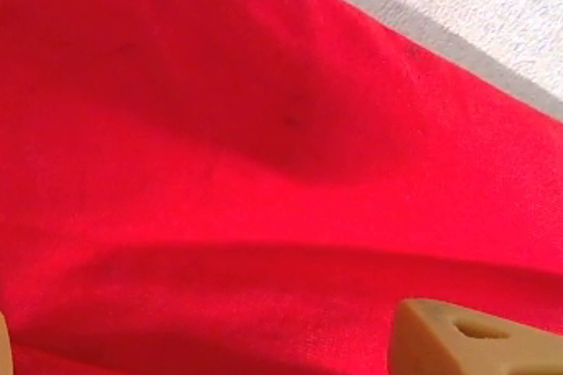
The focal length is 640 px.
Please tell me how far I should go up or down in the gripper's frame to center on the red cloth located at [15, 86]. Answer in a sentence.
Move the gripper 32 mm up.
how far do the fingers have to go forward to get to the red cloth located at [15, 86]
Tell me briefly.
Estimated 16 mm.
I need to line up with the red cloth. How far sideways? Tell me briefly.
Roughly 26 mm to the left.
